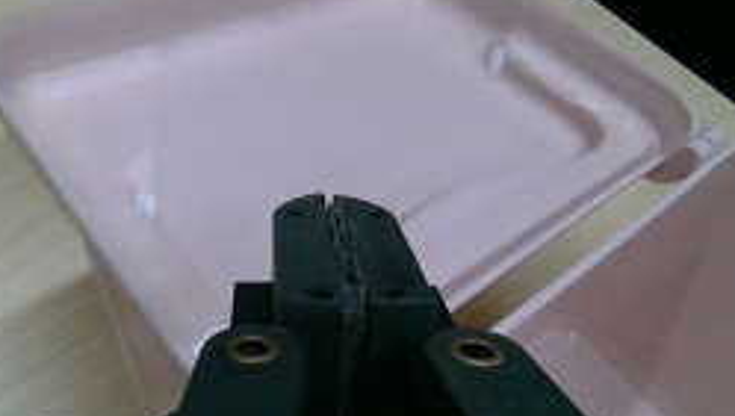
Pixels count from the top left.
- What depth does the camera see the lid near (343, 87) at?
[1] 0.261 m [2] 0.544 m [3] 0.125 m
- 1
- Range to the spot at pixel (456, 287)?
[1] 0.069 m [2] 0.109 m [3] 0.170 m [4] 0.044 m
- 3
- What is the depth separation between the spot at pixel (208, 202) and the spot at pixel (467, 22), the farther of the two?
[1] 0.351 m [2] 0.187 m [3] 0.100 m [4] 0.656 m
- 3
- Depth of the spot at pixel (249, 160) from the viewer?
[1] 0.863 m [2] 0.217 m [3] 0.432 m
- 2
- how far is it the lid near (343, 87) to the spot at pixel (467, 22)
[1] 0.074 m [2] 0.016 m [3] 0.034 m
- 1
